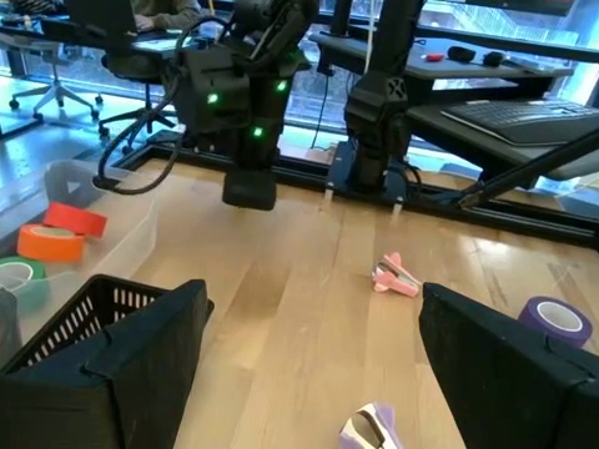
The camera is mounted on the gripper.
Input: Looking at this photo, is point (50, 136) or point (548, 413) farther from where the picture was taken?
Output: Point (50, 136)
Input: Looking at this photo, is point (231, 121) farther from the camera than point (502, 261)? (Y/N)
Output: N
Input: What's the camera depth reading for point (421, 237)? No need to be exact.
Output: 584 millimeters
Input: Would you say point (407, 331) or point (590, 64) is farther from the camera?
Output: Point (590, 64)
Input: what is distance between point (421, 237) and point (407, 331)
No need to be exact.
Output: 196 millimeters
